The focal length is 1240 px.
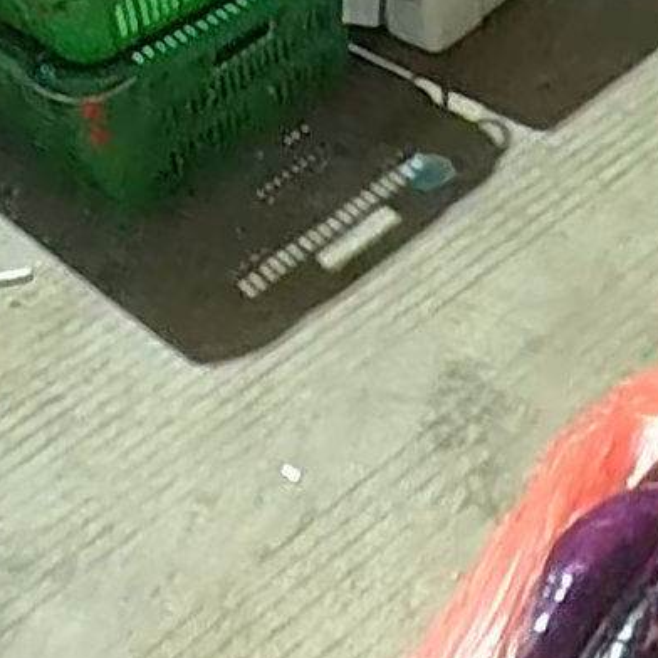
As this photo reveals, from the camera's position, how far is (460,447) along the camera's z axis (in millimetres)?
1131

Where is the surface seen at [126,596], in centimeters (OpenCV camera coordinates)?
(-17.5, 23.2, 106.9)

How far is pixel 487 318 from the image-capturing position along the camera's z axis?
124.0 cm

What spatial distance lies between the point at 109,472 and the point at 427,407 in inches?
11.97

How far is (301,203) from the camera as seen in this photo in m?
1.445

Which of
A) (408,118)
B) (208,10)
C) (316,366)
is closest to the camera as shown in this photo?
(316,366)

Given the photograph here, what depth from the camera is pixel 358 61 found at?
4.821 feet

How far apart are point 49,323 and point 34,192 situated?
0.187 meters

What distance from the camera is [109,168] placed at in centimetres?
132.7

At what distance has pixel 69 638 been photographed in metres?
1.047

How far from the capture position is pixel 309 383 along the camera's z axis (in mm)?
1202

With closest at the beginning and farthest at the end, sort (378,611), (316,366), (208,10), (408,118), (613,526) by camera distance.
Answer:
(613,526) < (378,611) < (316,366) < (208,10) < (408,118)

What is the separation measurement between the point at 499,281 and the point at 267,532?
1.222ft

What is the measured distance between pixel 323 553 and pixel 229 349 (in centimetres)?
25.9

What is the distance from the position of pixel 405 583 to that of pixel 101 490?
303mm

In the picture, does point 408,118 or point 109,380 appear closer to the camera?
point 109,380

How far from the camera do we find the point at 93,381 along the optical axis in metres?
1.242

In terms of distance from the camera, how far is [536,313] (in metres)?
1.240

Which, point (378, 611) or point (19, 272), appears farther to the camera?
point (19, 272)

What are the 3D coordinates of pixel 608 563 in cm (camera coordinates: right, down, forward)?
(14.4, 12.1, 63.0)

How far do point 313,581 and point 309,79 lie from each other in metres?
0.630

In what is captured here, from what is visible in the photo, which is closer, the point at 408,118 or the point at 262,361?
the point at 262,361

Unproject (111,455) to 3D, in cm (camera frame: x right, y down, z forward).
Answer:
(-20.6, 12.1, 117.6)
